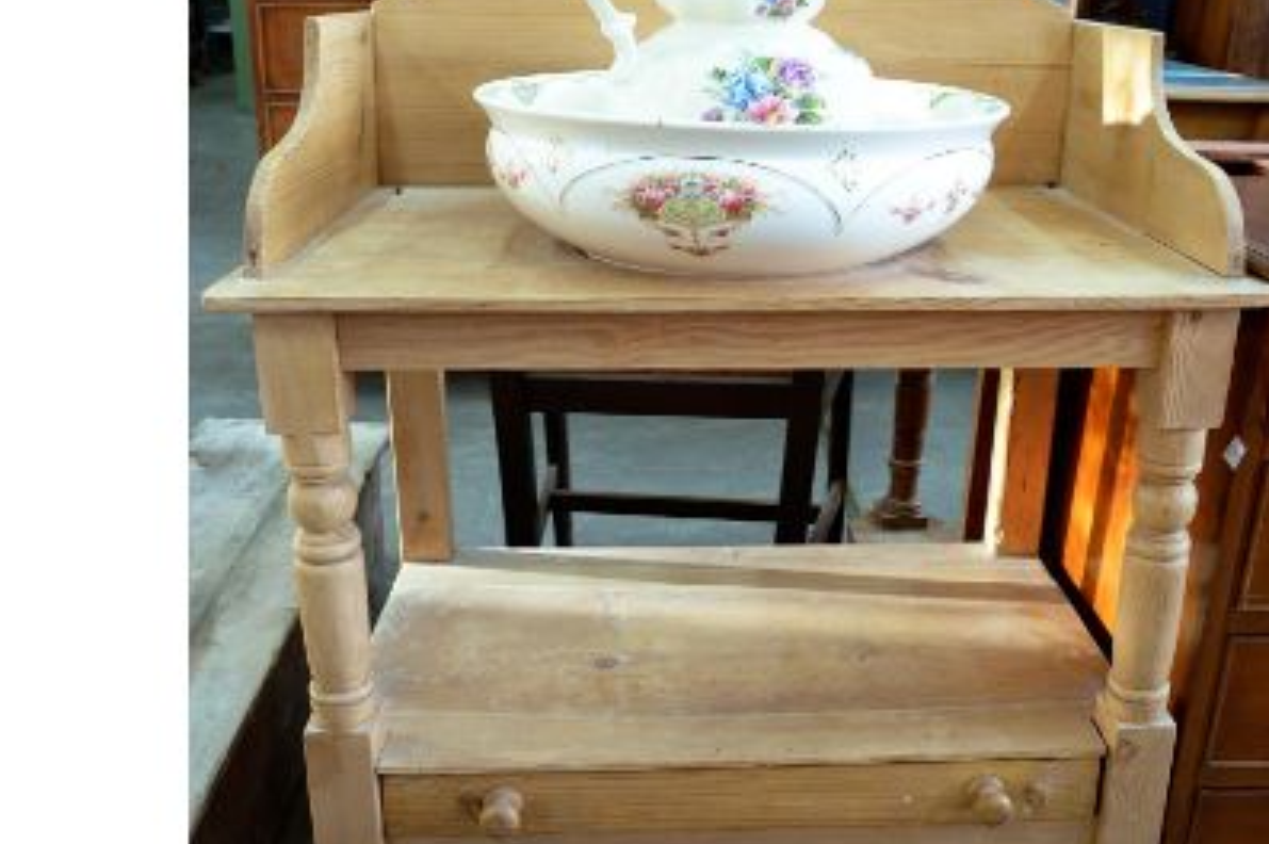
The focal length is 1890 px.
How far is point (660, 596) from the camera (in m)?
1.851
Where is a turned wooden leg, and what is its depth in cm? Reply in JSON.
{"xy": [334, 656], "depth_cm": 154.1}
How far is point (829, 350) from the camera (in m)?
1.451
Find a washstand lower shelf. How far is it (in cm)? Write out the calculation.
Location: (733, 711)
Edge pixels: (388, 711), (1091, 711)
Apparent size = 1091 - 388 = 703 px
Actual size ≈ 61.7 cm
Distance from the camera = focal length * actual size / apparent size = 1890 * 61.7 / 703 = 165.9 cm
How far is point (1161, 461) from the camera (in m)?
1.521
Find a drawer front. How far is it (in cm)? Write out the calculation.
Location: (736, 800)
Edge pixels: (385, 807), (1094, 788)
Apparent size = sqrt((1094 - 385)^2 + (807 - 788)^2) = 709 px
Actual size ≈ 60.4 cm
Distance from the camera = focal length * actual size / apparent size = 1890 * 60.4 / 709 = 161.0 cm
